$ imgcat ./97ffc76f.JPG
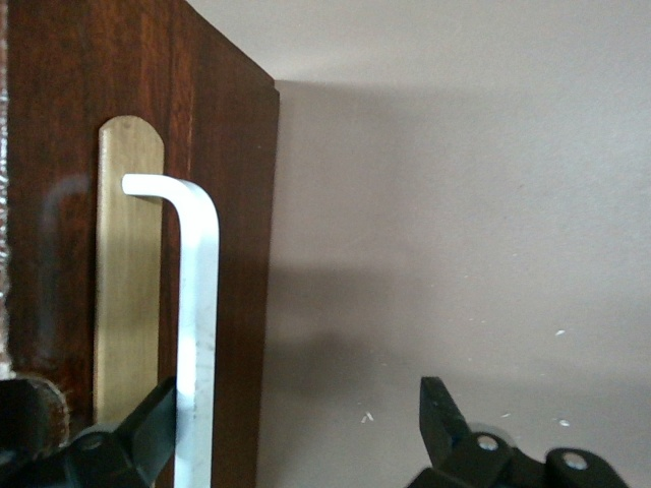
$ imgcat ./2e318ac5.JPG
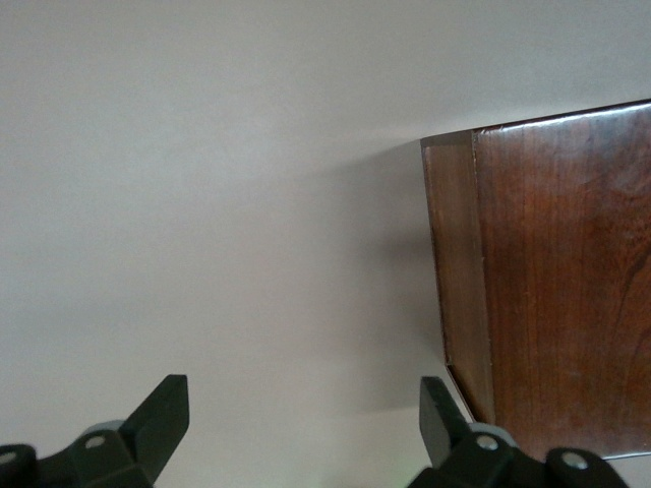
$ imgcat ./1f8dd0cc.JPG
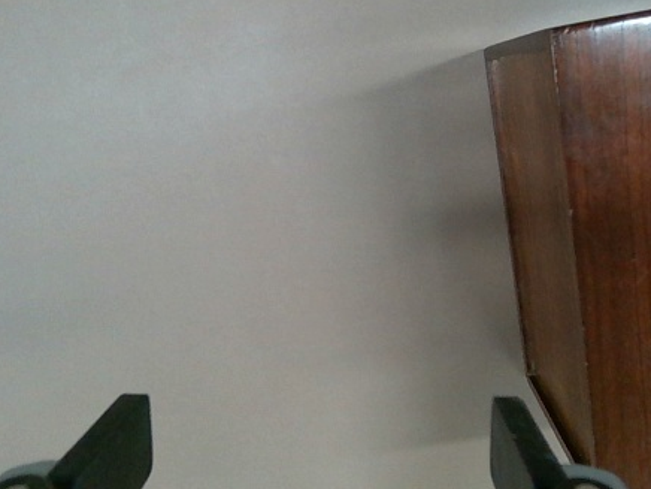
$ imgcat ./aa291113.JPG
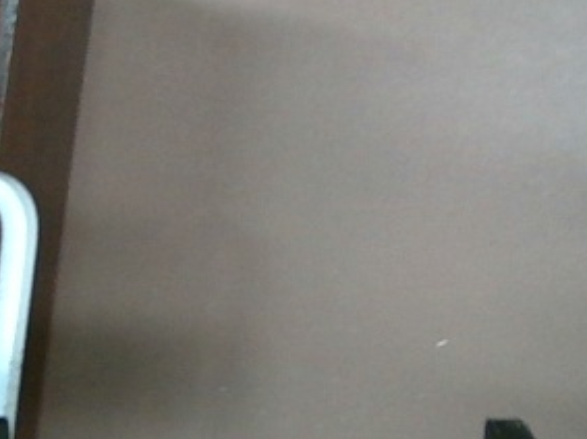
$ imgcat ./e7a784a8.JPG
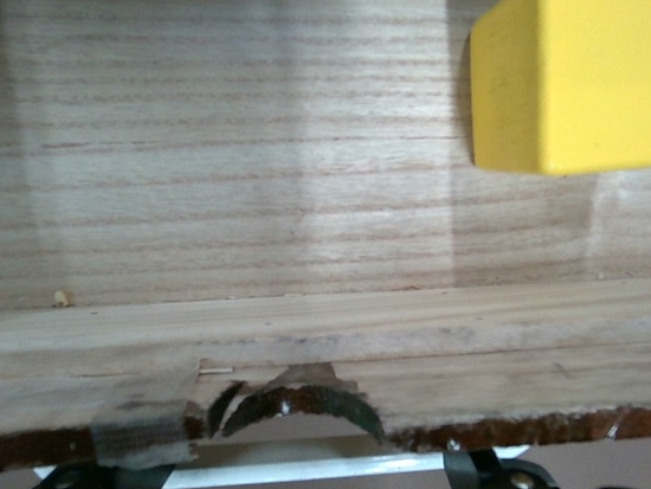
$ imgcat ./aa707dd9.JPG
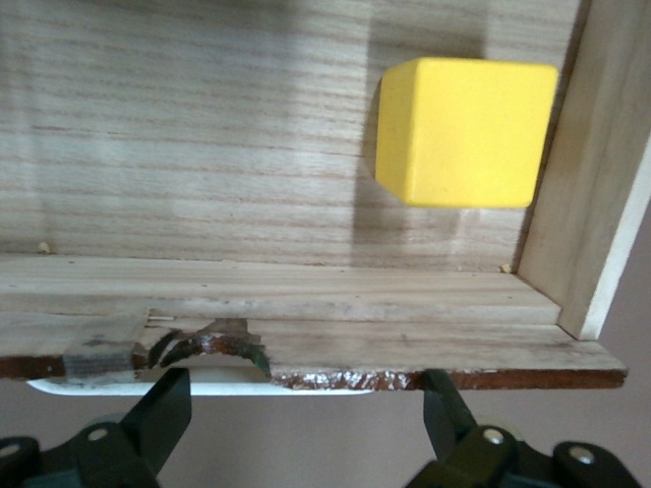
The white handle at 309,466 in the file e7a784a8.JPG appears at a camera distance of 155 mm.
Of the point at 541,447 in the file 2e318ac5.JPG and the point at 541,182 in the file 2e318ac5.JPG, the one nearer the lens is the point at 541,182 in the file 2e318ac5.JPG.
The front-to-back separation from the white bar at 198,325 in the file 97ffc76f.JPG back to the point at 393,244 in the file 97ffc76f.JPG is 125 mm.
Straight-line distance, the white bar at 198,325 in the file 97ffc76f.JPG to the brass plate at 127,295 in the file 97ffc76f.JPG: 41 mm.
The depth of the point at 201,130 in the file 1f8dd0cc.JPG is 572 mm.
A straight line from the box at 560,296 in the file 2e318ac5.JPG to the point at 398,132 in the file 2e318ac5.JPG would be 289 mm long.
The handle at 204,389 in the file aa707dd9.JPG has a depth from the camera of 147 mm.
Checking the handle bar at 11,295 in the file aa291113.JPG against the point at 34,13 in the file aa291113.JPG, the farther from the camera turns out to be the point at 34,13 in the file aa291113.JPG.
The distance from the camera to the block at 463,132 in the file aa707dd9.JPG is 133 mm.
